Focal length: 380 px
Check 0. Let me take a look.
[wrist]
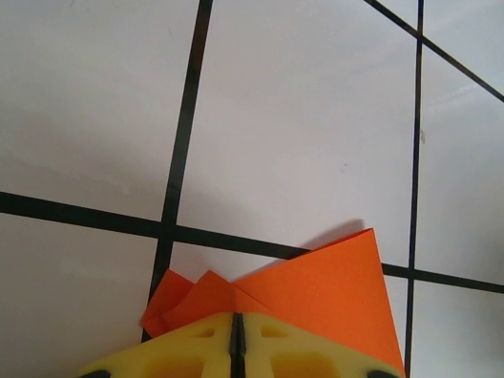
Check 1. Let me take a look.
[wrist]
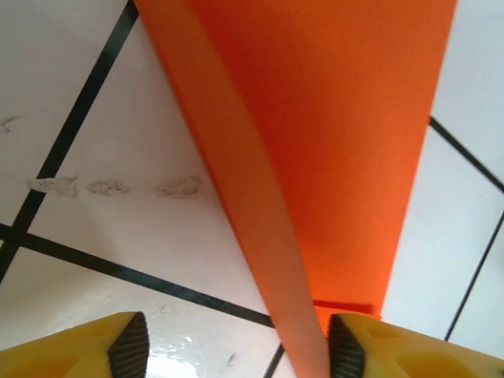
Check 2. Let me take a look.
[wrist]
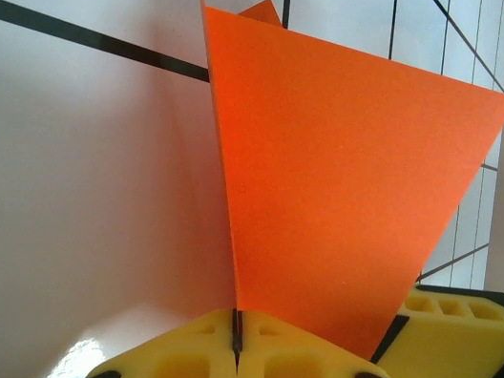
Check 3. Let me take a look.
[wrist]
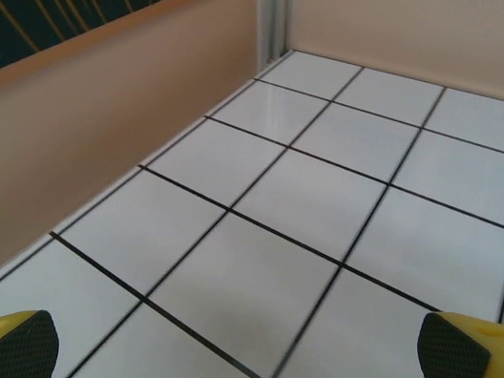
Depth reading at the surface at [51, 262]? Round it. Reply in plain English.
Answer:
Relative to the camera, the surface at [51, 262] sits at a depth of 28 cm.
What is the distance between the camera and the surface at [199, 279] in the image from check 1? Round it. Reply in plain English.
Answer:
By my estimate, the surface at [199, 279] in the image from check 1 is 12 cm from the camera.
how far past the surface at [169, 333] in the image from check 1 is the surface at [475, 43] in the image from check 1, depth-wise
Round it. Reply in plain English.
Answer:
Depth-wise, the surface at [475, 43] in the image from check 1 exceeds the surface at [169, 333] in the image from check 1 by 5 cm.
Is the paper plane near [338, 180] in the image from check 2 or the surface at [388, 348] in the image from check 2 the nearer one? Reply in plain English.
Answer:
Measured from the camera, the closer of the paper plane near [338, 180] in the image from check 2 and the surface at [388, 348] in the image from check 2 is the paper plane near [338, 180] in the image from check 2.
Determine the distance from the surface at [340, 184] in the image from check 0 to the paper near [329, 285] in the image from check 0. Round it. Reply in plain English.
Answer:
Taking depth into account, the surface at [340, 184] in the image from check 0 and the paper near [329, 285] in the image from check 0 are 3 cm apart.
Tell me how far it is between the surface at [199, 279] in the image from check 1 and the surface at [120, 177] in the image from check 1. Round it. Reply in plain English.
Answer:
The vector from the surface at [199, 279] in the image from check 1 to the surface at [120, 177] in the image from check 1 has a length of 4 cm.
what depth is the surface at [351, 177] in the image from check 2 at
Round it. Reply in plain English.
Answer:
The camera is separated from the surface at [351, 177] in the image from check 2 by 10 cm.
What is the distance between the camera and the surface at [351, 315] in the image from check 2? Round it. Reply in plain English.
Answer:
Along the camera's viewing axis, the surface at [351, 315] in the image from check 2 is 11 cm out.
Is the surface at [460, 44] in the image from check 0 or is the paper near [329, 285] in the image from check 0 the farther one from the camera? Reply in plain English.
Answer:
Comparing the paper near [329, 285] in the image from check 0 and the surface at [460, 44] in the image from check 0, the more distant object is the surface at [460, 44] in the image from check 0.
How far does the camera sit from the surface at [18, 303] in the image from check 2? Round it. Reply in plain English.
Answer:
From where the picture was taken, the surface at [18, 303] in the image from check 2 is about 8 cm away.
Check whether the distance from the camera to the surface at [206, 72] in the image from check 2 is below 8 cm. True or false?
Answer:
False
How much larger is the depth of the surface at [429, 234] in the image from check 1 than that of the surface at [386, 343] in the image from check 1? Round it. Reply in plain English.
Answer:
How much farther the surface at [429, 234] in the image from check 1 is than the surface at [386, 343] in the image from check 1 from the camera: 10 cm.
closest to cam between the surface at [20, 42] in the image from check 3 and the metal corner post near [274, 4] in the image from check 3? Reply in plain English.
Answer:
In the depth comparison of the surface at [20, 42] in the image from check 3 and the metal corner post near [274, 4] in the image from check 3, the closer one is the surface at [20, 42] in the image from check 3.
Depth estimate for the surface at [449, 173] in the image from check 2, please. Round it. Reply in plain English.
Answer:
The surface at [449, 173] in the image from check 2 is at a depth of 10 cm.
